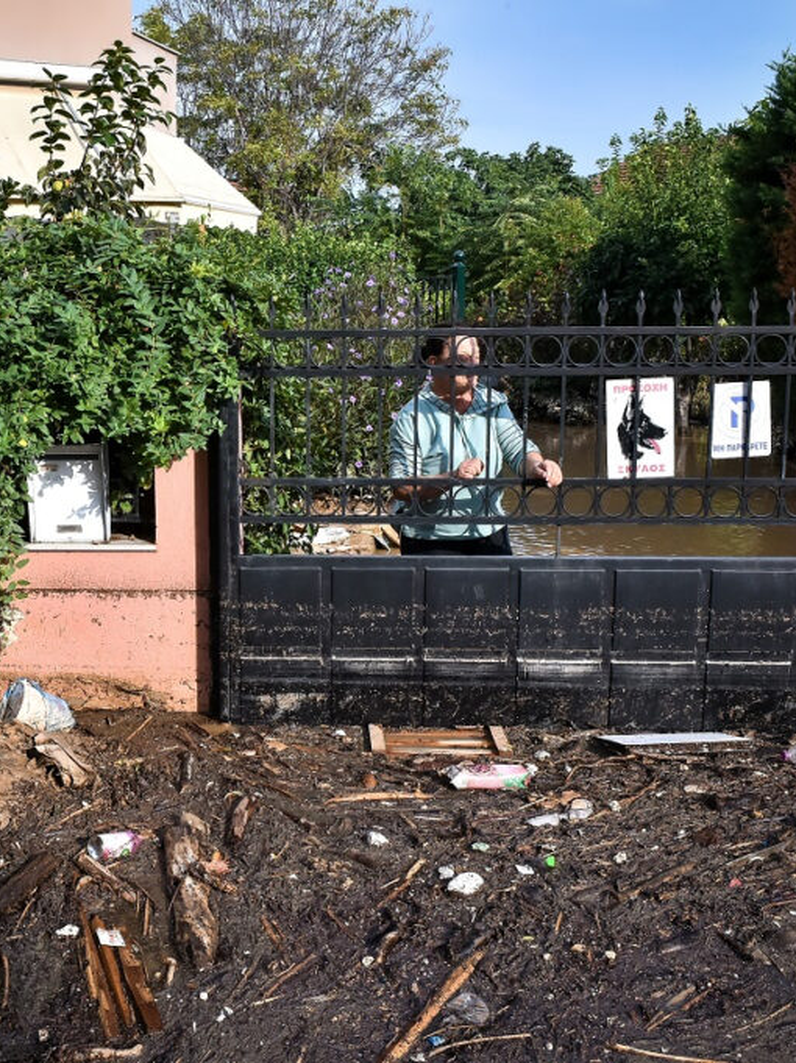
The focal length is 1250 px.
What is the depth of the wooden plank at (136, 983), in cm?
354.5
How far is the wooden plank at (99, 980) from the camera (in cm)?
359.6
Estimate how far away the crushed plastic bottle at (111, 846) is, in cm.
435.2
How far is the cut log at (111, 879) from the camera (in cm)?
414.8
